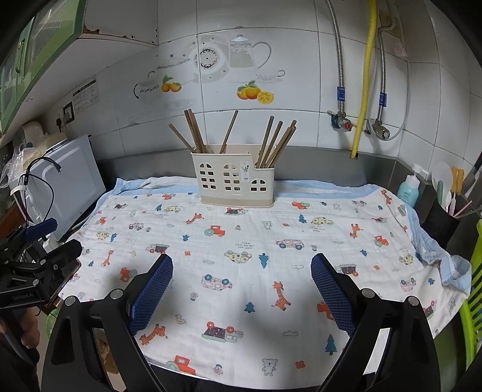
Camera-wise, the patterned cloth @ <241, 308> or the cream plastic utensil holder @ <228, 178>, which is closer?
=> The patterned cloth.
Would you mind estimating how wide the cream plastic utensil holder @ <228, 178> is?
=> 18.8 centimetres.
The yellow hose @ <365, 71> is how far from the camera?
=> 29.9 centimetres.
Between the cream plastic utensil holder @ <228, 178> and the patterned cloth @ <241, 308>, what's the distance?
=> 28.4 centimetres.
